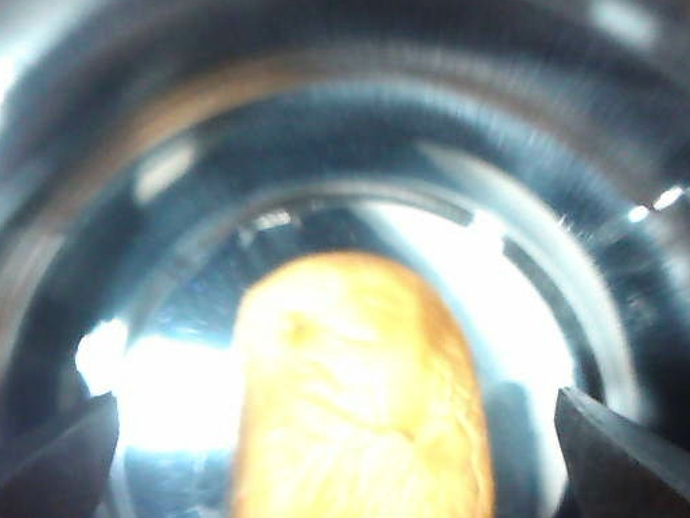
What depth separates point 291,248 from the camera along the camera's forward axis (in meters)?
0.157

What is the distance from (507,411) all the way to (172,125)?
0.346ft

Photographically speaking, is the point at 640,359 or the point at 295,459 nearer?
the point at 295,459

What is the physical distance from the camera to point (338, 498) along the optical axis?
0.096 metres

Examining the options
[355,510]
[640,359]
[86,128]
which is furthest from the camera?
[640,359]

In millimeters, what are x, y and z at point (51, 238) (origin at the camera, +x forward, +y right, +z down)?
(127, -61, -4)

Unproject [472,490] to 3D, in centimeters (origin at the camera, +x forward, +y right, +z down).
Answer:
(10.0, 2.1, 3.8)

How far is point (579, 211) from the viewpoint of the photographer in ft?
0.458

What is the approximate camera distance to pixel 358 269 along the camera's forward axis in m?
0.115

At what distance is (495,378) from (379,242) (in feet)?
0.149

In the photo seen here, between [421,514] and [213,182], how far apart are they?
0.086m

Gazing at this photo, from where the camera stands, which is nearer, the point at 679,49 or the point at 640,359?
the point at 679,49

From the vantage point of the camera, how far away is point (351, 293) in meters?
0.111

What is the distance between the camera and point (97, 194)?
129mm

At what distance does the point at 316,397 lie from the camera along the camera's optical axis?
0.101m

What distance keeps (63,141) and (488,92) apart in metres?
0.084

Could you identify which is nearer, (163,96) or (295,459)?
(295,459)

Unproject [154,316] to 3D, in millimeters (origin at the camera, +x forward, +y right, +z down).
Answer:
(155, -49, 15)

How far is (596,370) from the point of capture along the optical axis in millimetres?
151

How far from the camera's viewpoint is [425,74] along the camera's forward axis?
0.125m

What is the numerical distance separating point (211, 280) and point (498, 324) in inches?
2.92

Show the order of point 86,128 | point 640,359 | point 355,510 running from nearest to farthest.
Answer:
point 355,510 → point 86,128 → point 640,359

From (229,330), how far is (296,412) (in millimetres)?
60
